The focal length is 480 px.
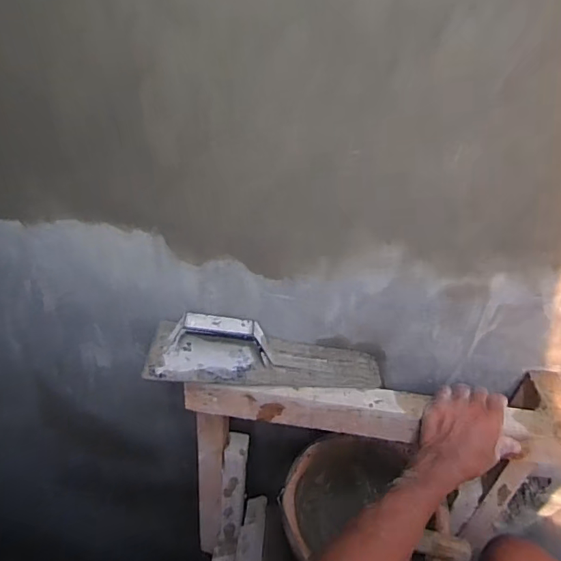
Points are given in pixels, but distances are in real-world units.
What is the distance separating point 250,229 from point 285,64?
0.595 ft

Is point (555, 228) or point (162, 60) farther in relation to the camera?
point (555, 228)

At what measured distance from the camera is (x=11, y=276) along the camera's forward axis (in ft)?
2.099

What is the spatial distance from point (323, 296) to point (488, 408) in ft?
0.771

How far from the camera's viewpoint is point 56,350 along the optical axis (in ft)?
2.567

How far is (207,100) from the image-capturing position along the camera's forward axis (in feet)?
1.300

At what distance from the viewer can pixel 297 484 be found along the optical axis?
0.802 meters

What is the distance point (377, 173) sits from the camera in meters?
0.430

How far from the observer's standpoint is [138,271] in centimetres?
59.9

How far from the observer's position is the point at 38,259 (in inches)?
23.88

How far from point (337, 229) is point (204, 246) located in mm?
153

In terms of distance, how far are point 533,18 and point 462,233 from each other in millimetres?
200

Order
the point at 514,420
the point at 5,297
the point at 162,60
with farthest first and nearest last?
the point at 5,297 > the point at 514,420 > the point at 162,60

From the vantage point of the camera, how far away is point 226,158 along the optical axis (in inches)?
17.30

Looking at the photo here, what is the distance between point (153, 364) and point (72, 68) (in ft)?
1.129

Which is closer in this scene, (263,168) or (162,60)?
(162,60)

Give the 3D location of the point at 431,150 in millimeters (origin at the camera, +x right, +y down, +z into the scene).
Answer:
(127, -109, 403)

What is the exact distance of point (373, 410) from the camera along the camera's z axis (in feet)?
1.975

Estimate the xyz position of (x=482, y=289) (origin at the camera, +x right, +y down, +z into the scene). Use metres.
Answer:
(0.227, 0.010, 0.540)

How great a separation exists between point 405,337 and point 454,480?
0.585 feet

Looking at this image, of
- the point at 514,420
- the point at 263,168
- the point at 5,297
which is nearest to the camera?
the point at 263,168

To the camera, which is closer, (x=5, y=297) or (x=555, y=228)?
(x=555, y=228)

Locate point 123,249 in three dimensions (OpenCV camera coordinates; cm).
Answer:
(-18.5, -3.7, 56.9)
